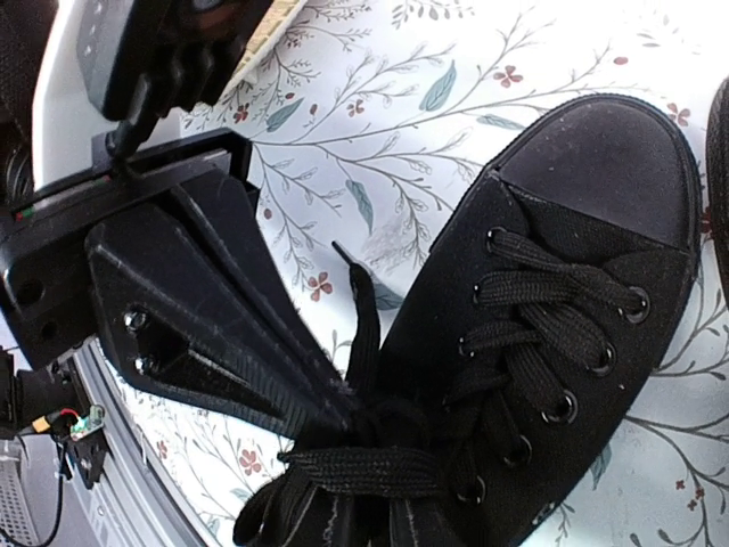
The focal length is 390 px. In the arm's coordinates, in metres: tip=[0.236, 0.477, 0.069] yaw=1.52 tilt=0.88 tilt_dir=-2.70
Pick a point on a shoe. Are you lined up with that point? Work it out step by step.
Shoe: at (540, 313)
Spot straight below the gripper: (371, 470)
Error right in the image ≈ 0.044 m
Error up in the image ≈ 0.038 m
Image right, in the arm's axes = (cos(yaw), sin(yaw)) = (cos(1.52), sin(1.52)) = (0.051, 0.999)
Image up, in the arm's axes = (-sin(yaw), cos(yaw)) = (-0.999, 0.051)
Move = error right × image right + error up × image up = 0.044 × (0.051, 0.999) + 0.038 × (-0.999, 0.051) = (-0.036, 0.046) m
Target = tip + move = (0.236, 0.477) + (-0.036, 0.046) = (0.200, 0.523) m
Length of the move = √((-0.036)² + 0.046²) = 0.058 m
Lined up (within 0.02 m)? 0.058 ≥ 0.02, so no
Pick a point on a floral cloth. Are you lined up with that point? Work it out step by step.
Floral cloth: at (376, 113)
Spot straight below the gripper: (371, 470)
Error right in the image ≈ -0.023 m
Error up in the image ≈ 0.163 m
Image right, in the arm's axes = (cos(yaw), sin(yaw)) = (cos(1.52), sin(1.52)) = (0.051, 0.999)
Image up, in the arm's axes = (-sin(yaw), cos(yaw)) = (-0.999, 0.051)
Move = error right × image right + error up × image up = -0.023 × (0.051, 0.999) + 0.163 × (-0.999, 0.051) = (-0.164, -0.015) m
Target = tip + move = (0.236, 0.477) + (-0.164, -0.015) = (0.072, 0.462) m
Length of the move = √((-0.164)² + (-0.015)²) = 0.165 m
Lined up (within 0.02 m)? 0.165 ≥ 0.02, so no
